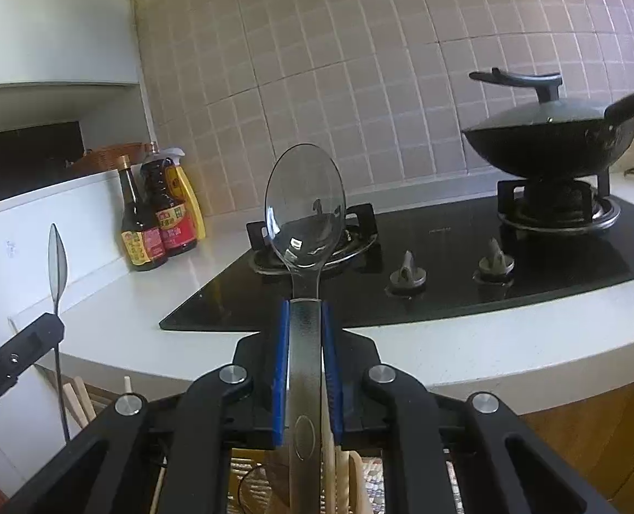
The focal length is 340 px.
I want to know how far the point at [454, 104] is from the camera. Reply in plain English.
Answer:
The point at [454, 104] lies at roughly 66.0 cm from the camera.
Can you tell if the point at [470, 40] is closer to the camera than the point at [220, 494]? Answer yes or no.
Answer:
No
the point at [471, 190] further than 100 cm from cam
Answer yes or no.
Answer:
No
